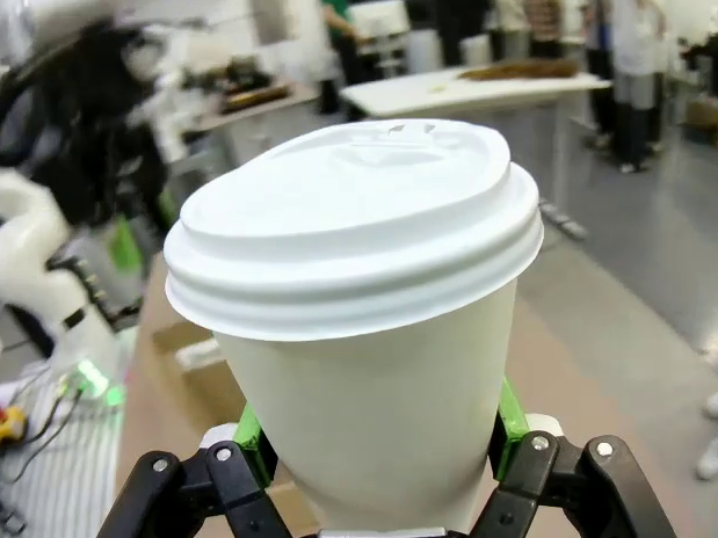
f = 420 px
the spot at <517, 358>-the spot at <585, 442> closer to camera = the spot at <585, 442>
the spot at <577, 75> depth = 1.8 meters
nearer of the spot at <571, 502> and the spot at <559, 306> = the spot at <571, 502>
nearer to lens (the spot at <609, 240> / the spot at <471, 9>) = the spot at <609, 240>
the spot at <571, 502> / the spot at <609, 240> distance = 2.4 meters
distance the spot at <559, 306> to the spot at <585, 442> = 1.5 meters
